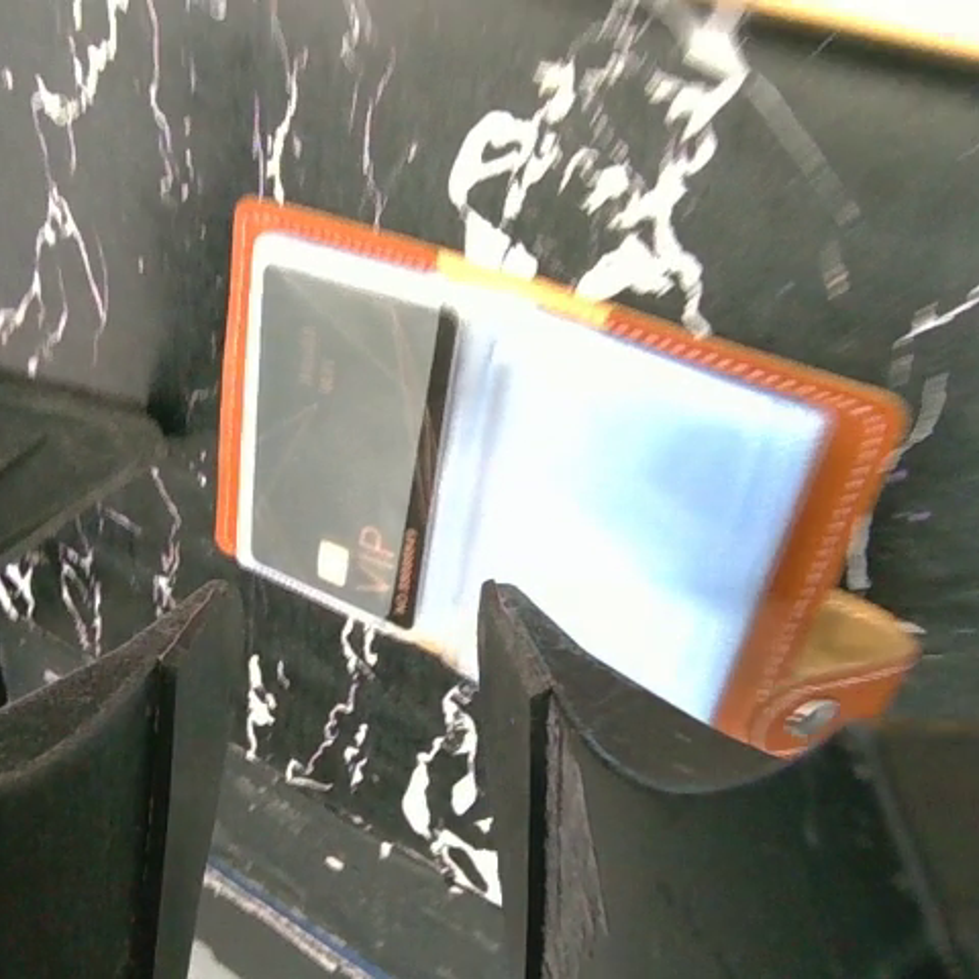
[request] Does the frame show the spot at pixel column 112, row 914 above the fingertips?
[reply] no
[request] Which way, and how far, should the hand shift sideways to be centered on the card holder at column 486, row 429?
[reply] right 3 centimeters
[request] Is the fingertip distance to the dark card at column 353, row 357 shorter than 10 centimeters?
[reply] yes
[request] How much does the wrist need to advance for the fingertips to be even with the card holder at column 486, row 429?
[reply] 6 centimeters
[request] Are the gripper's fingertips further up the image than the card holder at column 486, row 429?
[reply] no
